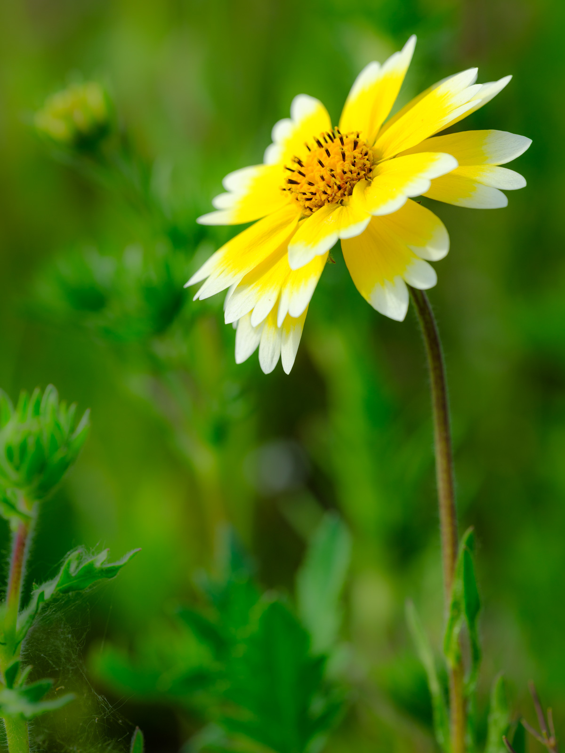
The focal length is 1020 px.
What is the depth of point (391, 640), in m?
0.188
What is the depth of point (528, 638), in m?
0.173
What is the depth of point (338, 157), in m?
0.118
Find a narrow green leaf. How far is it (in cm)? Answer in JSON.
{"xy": [324, 582], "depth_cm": 14.9}
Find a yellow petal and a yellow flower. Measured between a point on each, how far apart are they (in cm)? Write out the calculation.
Yellow petal: pixel (476, 147), depth ≈ 10.9 cm
Yellow flower: pixel (352, 202), depth ≈ 11.1 cm
Difference in the image plane ≈ 1.4 cm
Depth difference = 11.1 − 10.9 = 0.2 cm
Total distance = √(difference in the image plane² + depth difference²) = √(1.4² + 0.2²) = 1.4 cm
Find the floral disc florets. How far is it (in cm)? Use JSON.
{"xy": [328, 169], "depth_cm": 11.5}
